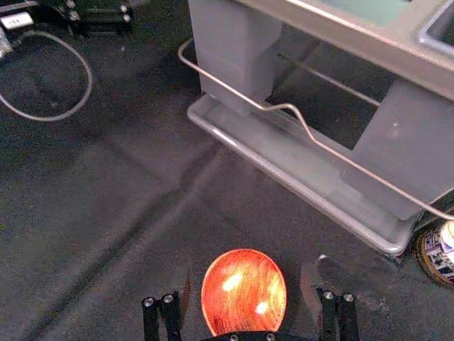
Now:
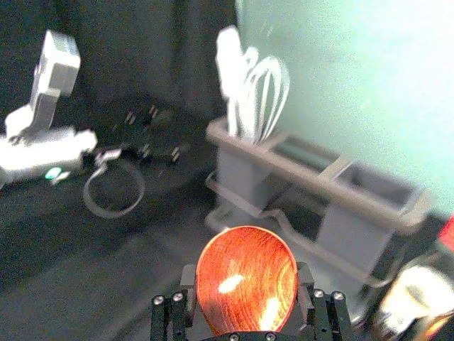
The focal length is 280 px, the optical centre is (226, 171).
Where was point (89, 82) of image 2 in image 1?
out of view
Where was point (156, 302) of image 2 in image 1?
on the gripper
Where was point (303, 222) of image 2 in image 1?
[324, 109]
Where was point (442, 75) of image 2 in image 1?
out of view
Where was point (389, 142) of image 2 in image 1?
out of view
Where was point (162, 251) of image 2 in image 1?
[130, 164]
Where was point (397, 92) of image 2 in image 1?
out of view
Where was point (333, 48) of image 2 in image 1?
out of view
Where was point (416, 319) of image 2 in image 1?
out of view
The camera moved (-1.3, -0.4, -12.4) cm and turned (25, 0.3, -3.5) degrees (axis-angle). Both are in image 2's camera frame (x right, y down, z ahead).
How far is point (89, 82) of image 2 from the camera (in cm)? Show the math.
In image 1: out of view, so can't triangulate
Estimated depth ≈ 75.5 cm
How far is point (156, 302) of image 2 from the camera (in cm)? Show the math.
In image 1: it moves with the camera, so can't triangulate
Estimated depth ≈ 13.3 cm
